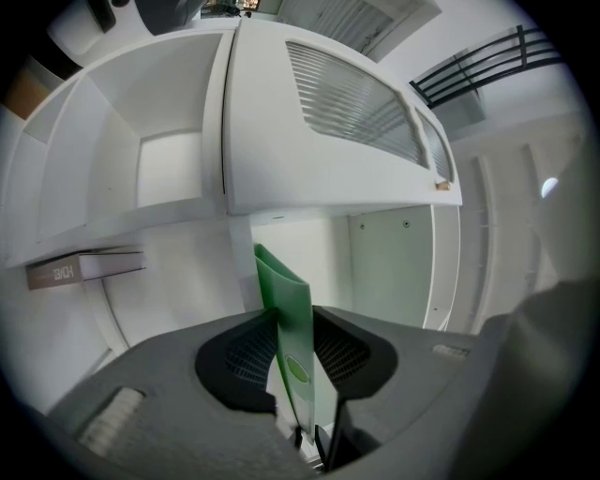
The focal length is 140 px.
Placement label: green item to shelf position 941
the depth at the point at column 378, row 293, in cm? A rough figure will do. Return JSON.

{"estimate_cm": 35}

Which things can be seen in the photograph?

Gripper, green book-like item, white shelving, cabinet door with ribbed panels, boxlike book, black railing

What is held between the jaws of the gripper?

A thin green item, like a book or folder

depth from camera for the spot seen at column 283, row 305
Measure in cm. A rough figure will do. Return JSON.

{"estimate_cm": 10}

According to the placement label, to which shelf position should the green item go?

Shelf position 941

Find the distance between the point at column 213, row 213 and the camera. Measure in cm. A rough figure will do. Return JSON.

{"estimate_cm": 9}

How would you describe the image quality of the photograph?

Wide-angle distortion, dark corners, slightly soft focus

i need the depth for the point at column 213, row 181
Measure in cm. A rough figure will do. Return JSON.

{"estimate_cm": 8}

